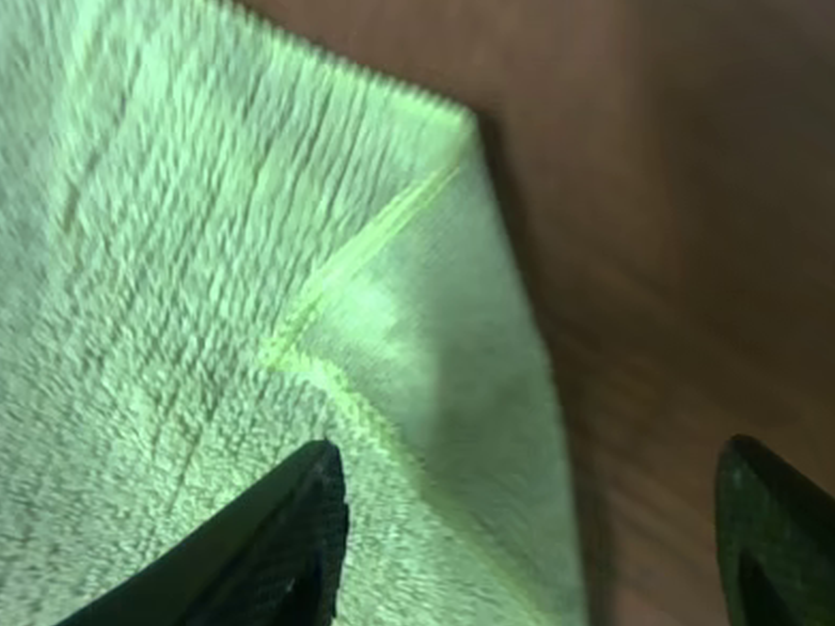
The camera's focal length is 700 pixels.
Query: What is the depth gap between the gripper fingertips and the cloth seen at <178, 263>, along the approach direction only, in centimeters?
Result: 5.5 cm
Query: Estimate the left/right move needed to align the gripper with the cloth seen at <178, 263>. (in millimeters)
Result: 71 mm left
